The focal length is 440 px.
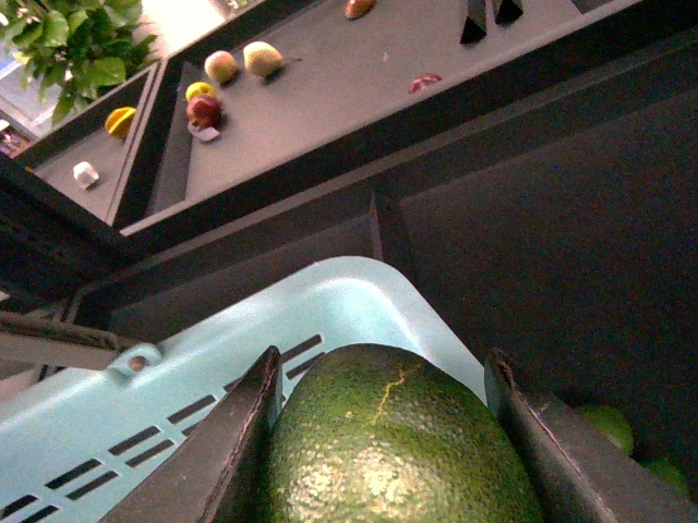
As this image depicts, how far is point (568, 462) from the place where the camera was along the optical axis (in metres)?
0.065

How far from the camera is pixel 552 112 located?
21.39 inches

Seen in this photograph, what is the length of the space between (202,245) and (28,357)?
0.571 meters

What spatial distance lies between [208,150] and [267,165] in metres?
0.354

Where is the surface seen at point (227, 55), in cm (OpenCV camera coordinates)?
(-32.6, -56.7, 115.3)

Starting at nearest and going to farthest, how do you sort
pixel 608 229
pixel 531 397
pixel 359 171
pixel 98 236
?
pixel 531 397, pixel 608 229, pixel 359 171, pixel 98 236

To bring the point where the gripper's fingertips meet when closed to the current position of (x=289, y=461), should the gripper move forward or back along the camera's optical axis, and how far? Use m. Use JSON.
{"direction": "back", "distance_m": 0.031}

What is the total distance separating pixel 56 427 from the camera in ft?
0.629

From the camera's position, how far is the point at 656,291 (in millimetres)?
429

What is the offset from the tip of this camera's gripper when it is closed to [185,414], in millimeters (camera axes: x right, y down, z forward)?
(-92, 54, 123)

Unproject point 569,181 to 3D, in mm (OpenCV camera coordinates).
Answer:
(274, -106, 537)

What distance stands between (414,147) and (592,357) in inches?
13.48

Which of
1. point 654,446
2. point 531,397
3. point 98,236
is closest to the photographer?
point 531,397

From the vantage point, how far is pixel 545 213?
0.529 meters

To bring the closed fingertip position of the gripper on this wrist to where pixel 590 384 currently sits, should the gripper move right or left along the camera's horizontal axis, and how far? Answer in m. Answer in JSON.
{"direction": "right", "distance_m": 0.220}

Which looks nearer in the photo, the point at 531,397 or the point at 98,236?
the point at 531,397

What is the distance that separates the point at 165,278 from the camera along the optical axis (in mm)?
765

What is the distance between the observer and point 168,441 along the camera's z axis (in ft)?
0.743

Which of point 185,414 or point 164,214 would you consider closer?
point 185,414

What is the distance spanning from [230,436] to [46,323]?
147 millimetres

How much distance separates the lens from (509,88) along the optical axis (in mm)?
619

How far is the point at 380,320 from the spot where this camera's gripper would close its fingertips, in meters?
0.108

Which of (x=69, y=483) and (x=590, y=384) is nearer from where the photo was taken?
(x=69, y=483)

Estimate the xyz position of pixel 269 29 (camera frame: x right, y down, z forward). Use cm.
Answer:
(-22.6, -67.5, 122.7)

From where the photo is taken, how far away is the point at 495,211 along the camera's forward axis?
56.2 centimetres

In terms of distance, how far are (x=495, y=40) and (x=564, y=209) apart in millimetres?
389

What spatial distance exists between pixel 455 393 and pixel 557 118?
57.2 centimetres
